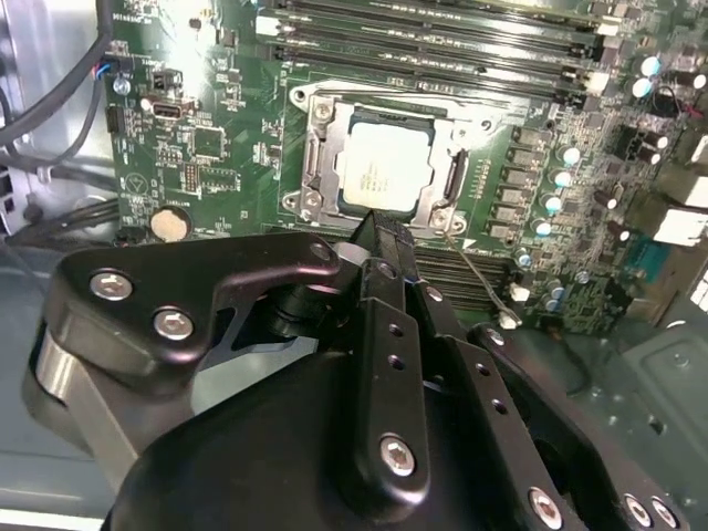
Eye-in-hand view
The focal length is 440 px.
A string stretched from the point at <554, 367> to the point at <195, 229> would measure 22.4 centimeters.
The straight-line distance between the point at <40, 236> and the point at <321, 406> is 26.8 centimeters.
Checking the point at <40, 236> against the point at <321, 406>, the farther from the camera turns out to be the point at <40, 236>.
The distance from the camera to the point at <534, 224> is 24.5 centimeters.
